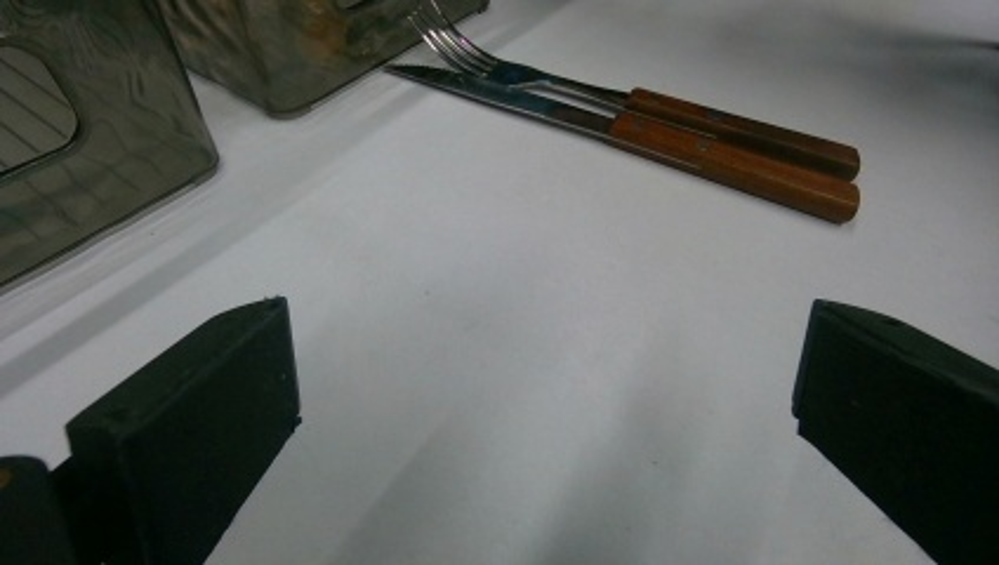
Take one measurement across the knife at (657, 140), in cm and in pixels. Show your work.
Physical size ~ 18.5 cm
Opposite edges: (439, 68), (857, 207)
Apparent size = sqrt((857 - 439)**2 + (207 - 68)**2) = 441 px
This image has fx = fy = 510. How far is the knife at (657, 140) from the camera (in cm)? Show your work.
Distance from the camera = focal length * physical size / apparent size = 510 * 18.5 / 441 = 21.4 cm
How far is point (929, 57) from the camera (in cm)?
30.2
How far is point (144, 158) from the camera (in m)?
0.16
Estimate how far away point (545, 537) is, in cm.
12.2
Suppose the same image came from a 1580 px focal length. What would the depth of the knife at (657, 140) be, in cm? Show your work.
Distance from the camera = focal length * physical size / apparent size = 1580 * 18.5 / 441 = 66.3 cm
